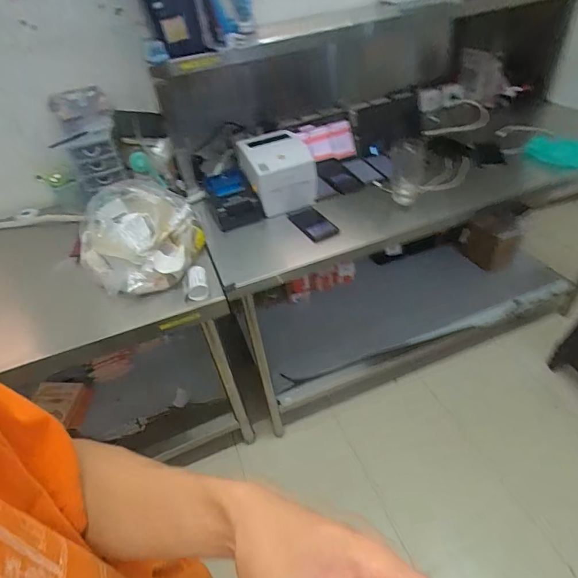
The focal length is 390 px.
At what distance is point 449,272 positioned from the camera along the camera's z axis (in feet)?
6.181

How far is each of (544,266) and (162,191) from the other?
1611mm

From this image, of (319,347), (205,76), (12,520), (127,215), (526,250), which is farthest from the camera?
(526,250)

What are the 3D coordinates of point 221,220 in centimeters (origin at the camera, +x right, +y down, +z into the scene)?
(-19.4, -19.7, 112.1)

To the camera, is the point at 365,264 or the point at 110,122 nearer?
the point at 110,122

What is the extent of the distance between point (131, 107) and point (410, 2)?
3.520 feet

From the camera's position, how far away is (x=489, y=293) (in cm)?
183.2

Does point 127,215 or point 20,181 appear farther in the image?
point 20,181

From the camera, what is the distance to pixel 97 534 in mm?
301

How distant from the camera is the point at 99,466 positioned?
0.323 meters

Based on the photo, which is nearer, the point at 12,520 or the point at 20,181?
the point at 12,520

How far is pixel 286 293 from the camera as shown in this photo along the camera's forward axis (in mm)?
1756

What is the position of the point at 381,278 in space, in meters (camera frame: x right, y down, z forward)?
(0.461, -0.050, 1.939)

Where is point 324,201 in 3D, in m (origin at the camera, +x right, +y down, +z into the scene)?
(0.109, -0.264, 1.186)

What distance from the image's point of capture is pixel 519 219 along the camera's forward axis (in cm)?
170.3

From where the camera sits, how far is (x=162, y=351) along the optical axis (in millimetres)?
1534

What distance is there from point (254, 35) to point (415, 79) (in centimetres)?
77.5

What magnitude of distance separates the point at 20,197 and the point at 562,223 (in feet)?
6.797

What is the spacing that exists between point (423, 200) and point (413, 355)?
0.642 meters

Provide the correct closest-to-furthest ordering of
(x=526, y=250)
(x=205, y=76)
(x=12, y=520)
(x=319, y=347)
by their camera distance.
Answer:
(x=12, y=520)
(x=205, y=76)
(x=319, y=347)
(x=526, y=250)

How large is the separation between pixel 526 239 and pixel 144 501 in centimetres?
186.4

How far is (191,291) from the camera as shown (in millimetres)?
932

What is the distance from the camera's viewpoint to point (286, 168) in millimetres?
1084
